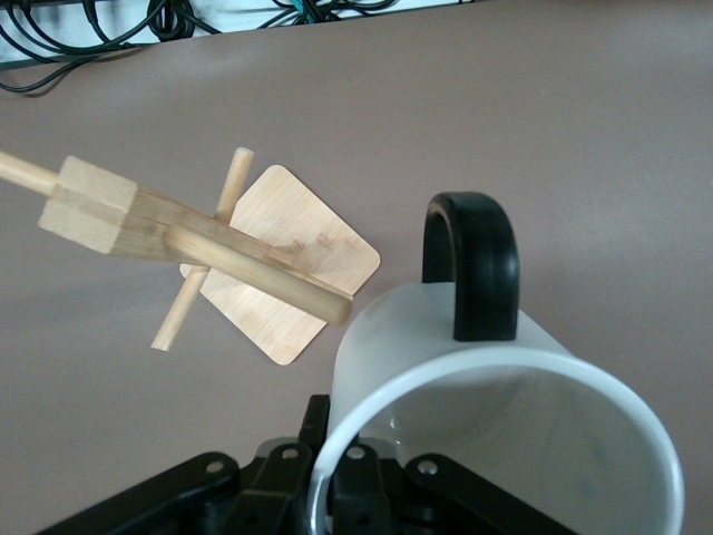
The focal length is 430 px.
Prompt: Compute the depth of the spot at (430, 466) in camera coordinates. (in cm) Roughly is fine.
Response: ~11 cm

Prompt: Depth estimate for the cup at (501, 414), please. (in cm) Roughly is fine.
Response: ~19 cm

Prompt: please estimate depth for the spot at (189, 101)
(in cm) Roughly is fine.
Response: ~48 cm

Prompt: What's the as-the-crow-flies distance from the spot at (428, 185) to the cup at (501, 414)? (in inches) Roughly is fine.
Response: ~13 in

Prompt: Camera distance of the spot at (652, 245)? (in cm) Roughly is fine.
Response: ~48 cm

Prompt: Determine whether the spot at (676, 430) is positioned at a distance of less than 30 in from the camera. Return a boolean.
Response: true

